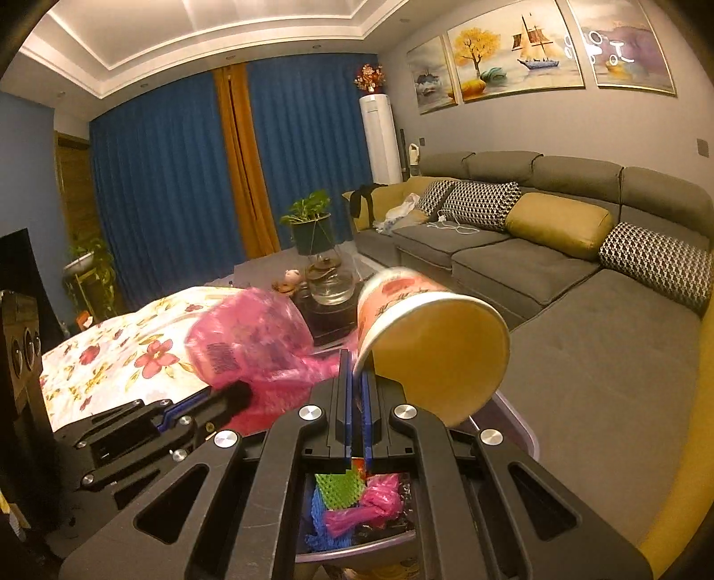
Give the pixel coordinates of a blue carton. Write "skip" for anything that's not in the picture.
skip
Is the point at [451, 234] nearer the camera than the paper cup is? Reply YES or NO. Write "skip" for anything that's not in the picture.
NO.
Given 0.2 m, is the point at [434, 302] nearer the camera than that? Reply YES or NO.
YES.
